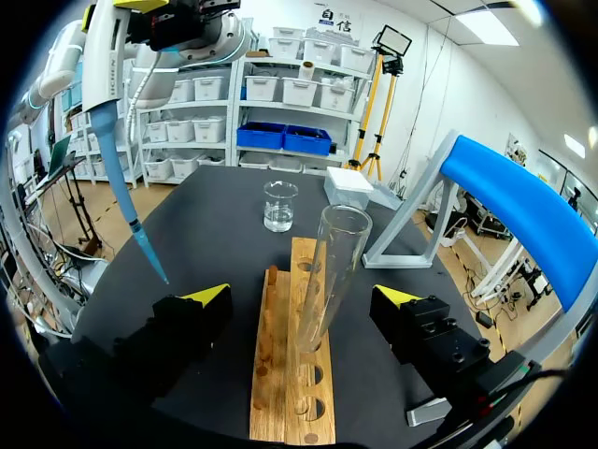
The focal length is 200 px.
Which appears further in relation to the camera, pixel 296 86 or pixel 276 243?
pixel 296 86

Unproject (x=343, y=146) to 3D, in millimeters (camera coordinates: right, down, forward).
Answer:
(475, -847, 2177)

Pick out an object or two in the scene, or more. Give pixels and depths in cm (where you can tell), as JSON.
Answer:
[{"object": "rack", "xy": [272, 394]}, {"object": "white box", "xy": [350, 182], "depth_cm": 49.0}, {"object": "glass test tube", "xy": [327, 271]}]

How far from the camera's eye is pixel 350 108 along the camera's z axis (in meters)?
1.833

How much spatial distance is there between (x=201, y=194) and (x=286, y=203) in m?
0.265

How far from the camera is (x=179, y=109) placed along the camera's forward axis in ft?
5.890

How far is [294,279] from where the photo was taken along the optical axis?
19.6cm

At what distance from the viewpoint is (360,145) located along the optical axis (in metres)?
1.592

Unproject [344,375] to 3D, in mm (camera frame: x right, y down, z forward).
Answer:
(50, 188, 177)

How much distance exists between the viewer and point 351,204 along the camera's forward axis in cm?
50.0

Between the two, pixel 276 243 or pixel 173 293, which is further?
pixel 276 243

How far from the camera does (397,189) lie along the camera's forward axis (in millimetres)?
2491

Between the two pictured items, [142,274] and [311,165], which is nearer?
[142,274]

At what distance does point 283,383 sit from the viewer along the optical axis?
153 millimetres

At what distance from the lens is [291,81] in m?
1.291

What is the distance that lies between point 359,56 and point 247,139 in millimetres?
1250

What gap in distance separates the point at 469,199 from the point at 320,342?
3309 mm

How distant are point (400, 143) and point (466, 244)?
5.167ft
